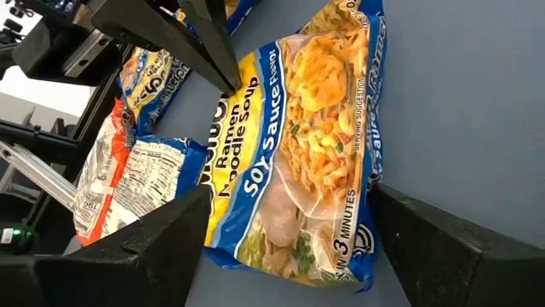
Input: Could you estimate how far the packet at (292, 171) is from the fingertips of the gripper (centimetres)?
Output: I'd put it at 1.4 cm.
